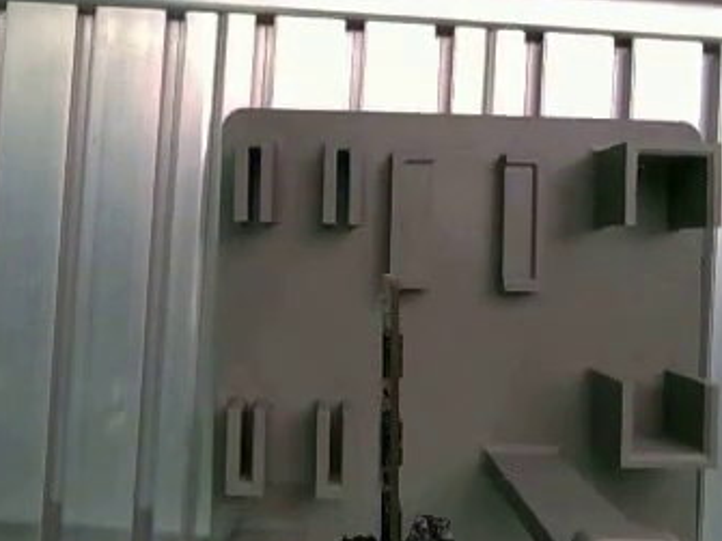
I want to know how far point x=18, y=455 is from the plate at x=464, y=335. About 0.20 meters apart.
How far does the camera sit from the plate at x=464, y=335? Somewhere near 0.37 meters.
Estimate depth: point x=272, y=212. Roughly 0.36 meters.
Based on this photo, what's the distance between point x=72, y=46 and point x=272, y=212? It comes to 0.11 meters.
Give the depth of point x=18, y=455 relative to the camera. The depth is 0.37 meters.
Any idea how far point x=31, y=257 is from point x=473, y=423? About 0.20 meters.
